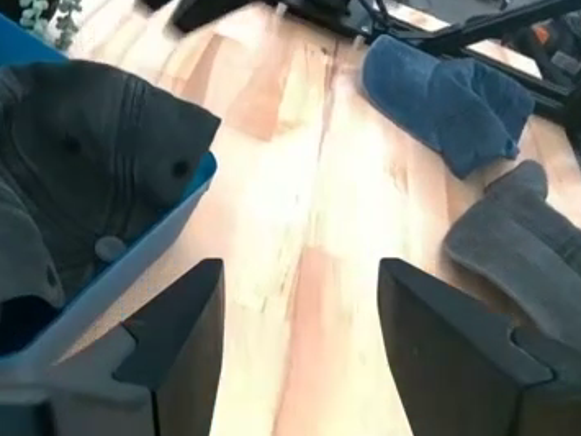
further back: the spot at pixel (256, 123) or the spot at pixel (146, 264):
The spot at pixel (256, 123)
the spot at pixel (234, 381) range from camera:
32.4 centimeters
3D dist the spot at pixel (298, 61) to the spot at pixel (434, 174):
19.9 centimeters
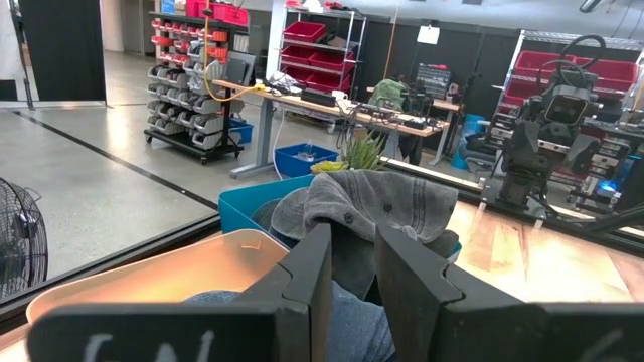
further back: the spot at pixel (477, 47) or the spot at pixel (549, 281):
The spot at pixel (477, 47)
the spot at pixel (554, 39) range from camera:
355.2 centimeters
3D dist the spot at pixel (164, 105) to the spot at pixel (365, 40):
291.3 centimeters
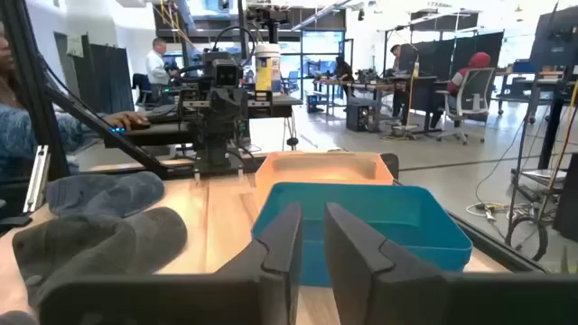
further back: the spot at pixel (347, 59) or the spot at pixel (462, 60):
The spot at pixel (347, 59)
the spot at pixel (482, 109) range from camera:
379.5 centimeters
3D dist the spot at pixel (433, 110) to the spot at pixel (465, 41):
102.7 centimeters
